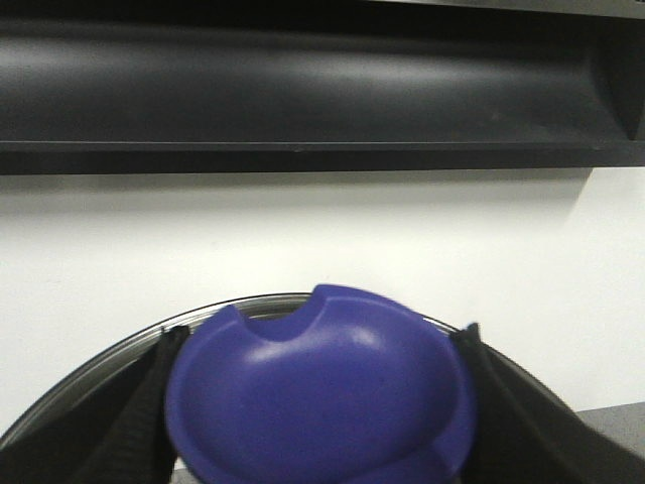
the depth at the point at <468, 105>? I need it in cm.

Estimated at 41.1 cm.

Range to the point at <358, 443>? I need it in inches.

I'd say 3.7 in.

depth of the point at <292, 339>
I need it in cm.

10.4 cm.

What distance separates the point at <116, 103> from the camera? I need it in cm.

It's about 34.5 cm away.

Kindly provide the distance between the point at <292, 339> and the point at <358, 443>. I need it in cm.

Roughly 2.4 cm in a straight line.

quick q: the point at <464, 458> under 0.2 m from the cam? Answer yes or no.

yes

